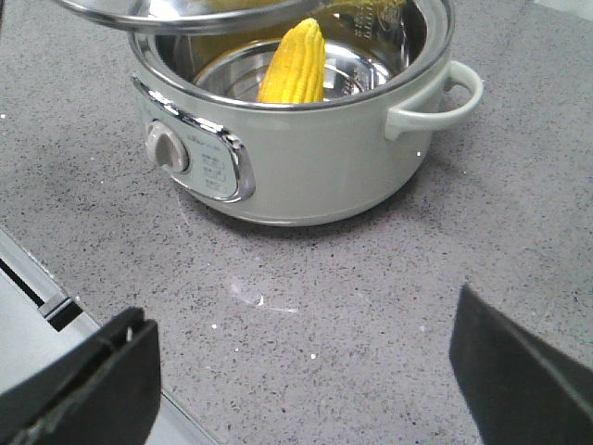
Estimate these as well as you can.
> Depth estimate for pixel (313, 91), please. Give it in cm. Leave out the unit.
36.4
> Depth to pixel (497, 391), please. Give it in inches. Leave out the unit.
3.7
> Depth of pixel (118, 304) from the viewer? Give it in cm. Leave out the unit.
34.0
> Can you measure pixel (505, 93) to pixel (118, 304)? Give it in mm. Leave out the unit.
432
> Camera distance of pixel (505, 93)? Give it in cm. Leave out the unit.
49.0
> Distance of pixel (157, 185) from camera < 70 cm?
yes
